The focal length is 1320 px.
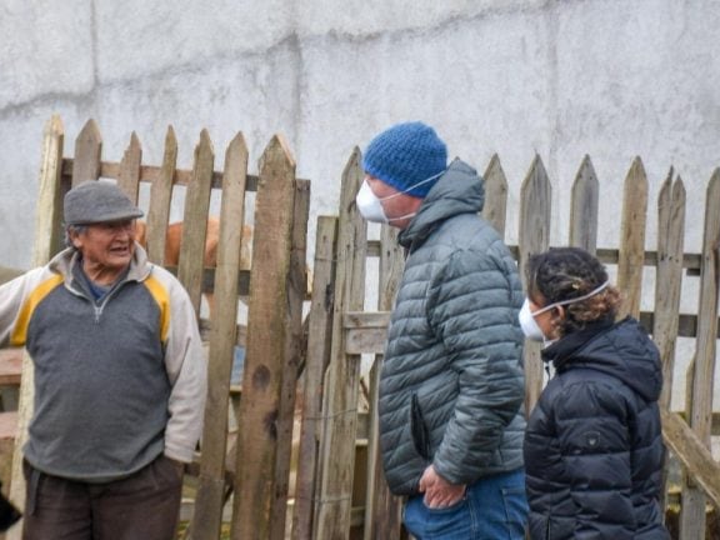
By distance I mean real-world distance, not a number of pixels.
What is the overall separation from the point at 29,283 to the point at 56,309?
19cm

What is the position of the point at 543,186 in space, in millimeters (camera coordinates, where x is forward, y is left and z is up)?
(5366, -744, 338)

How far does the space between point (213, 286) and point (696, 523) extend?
2.26 meters

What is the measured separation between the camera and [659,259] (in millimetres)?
5455

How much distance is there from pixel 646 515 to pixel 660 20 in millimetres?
3992

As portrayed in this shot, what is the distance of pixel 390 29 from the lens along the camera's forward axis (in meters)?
8.33

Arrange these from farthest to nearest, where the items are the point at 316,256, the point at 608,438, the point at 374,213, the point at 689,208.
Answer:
the point at 689,208, the point at 316,256, the point at 374,213, the point at 608,438

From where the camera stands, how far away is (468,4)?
7.89 m

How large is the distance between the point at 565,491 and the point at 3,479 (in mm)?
3465

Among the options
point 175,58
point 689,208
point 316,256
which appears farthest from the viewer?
point 175,58

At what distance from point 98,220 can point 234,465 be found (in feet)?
5.02

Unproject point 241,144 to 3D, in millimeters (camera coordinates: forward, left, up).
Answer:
(5307, 477, 508)

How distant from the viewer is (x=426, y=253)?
3859 millimetres

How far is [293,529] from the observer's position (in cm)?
542

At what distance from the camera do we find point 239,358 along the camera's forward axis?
21.1 ft

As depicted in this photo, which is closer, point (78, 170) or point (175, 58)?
point (78, 170)

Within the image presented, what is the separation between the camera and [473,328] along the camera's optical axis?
3700mm

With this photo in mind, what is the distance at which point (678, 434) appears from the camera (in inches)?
210

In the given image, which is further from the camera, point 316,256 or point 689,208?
point 689,208

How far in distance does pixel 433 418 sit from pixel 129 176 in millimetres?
2347

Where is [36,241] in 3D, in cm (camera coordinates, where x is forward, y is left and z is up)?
(588, 145, 13)

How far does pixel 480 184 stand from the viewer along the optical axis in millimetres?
4029
